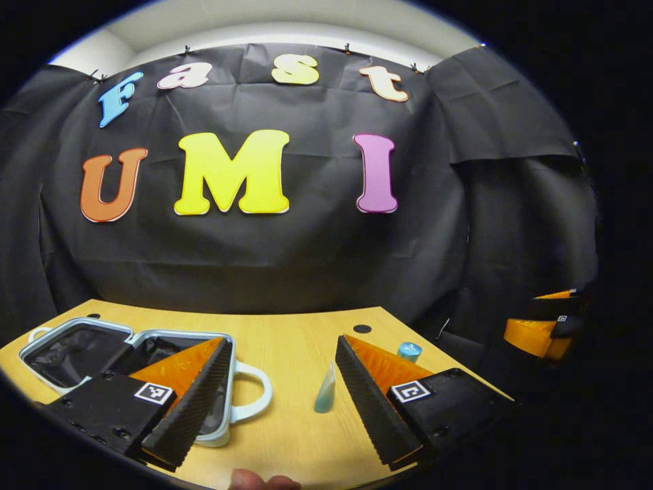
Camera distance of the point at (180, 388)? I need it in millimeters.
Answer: That's 56 millimeters.
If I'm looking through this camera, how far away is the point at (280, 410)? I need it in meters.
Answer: Looks like 0.253 meters.
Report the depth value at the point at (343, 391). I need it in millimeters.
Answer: Estimated at 318 millimeters.
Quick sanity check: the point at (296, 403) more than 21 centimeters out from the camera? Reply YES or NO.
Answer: YES.
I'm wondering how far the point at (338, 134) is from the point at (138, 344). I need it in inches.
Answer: 33.0 inches or so.
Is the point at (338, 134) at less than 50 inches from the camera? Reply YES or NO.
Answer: YES.
